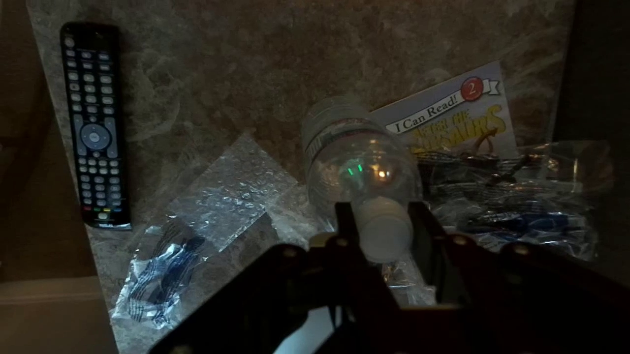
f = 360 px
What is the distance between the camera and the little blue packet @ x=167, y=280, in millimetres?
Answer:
410 mm
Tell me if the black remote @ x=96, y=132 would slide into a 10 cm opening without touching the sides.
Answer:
Yes
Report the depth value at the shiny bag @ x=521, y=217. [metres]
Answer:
0.385 m
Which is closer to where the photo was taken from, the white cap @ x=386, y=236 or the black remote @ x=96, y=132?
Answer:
The white cap
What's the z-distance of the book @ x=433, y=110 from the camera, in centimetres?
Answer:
39.7 cm
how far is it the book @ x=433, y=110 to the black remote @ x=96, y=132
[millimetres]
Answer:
351 mm
